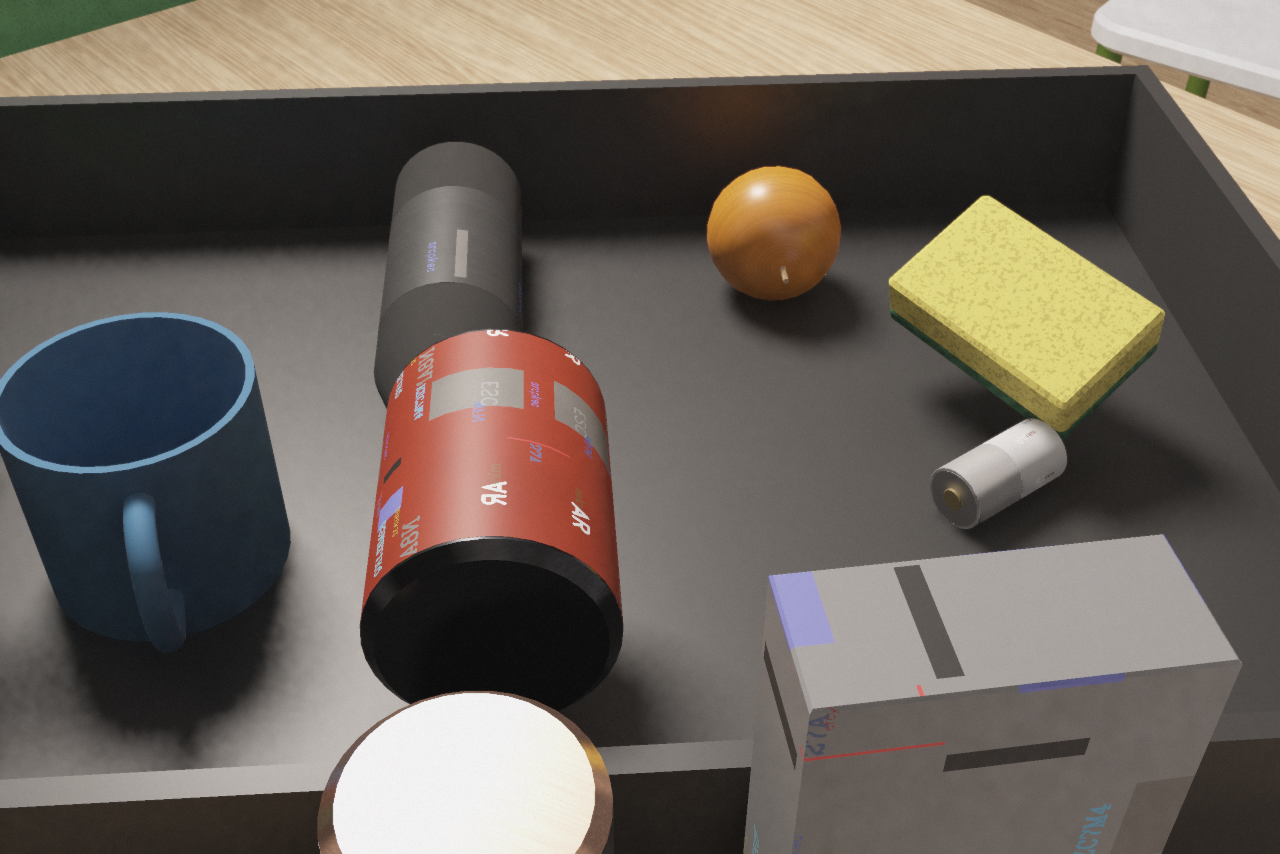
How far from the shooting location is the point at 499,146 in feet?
2.26

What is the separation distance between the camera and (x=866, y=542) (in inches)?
21.42

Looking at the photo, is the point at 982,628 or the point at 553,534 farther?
the point at 553,534

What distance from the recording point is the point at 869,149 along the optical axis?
70.5cm

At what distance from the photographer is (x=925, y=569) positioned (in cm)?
31.0

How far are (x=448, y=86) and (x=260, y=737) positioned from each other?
1.103ft

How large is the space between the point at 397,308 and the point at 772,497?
16.8 centimetres

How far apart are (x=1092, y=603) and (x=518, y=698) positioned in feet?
0.44

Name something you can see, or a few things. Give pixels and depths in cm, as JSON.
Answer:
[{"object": "battery", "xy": [998, 473], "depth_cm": 53.9}, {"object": "sponge", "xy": [1025, 315], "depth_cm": 56.2}]

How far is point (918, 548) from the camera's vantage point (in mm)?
542

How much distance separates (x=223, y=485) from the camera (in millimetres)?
481

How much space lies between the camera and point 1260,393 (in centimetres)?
57.9

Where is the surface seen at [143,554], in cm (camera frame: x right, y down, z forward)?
(-15.6, 4.0, 44.4)

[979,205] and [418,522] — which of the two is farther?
[979,205]

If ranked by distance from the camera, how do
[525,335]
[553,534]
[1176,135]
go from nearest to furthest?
[553,534], [525,335], [1176,135]

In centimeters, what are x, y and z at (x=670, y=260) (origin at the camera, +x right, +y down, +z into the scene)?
(1.5, -8.1, 69.2)

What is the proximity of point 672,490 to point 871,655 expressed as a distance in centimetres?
27.7

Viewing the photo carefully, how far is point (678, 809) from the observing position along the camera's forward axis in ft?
1.27
